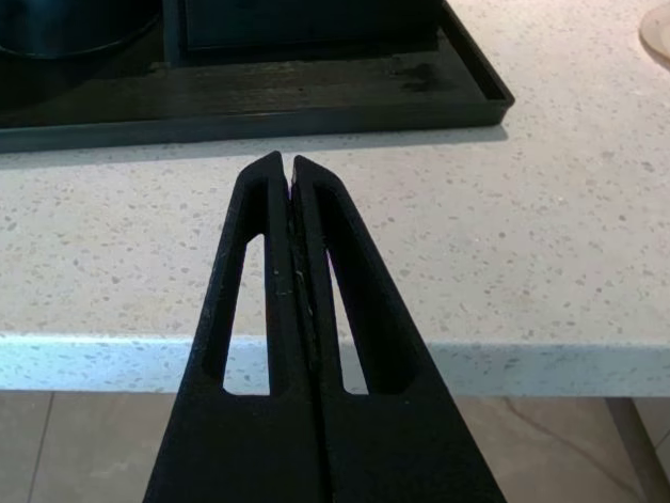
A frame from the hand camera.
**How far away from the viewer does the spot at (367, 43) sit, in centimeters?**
45.5 centimeters

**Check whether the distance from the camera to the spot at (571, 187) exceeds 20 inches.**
no

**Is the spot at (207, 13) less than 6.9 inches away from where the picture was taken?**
no

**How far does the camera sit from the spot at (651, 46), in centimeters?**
48.2 centimeters

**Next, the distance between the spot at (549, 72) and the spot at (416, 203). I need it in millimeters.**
159 millimeters

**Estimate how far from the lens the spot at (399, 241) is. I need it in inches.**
13.5 inches

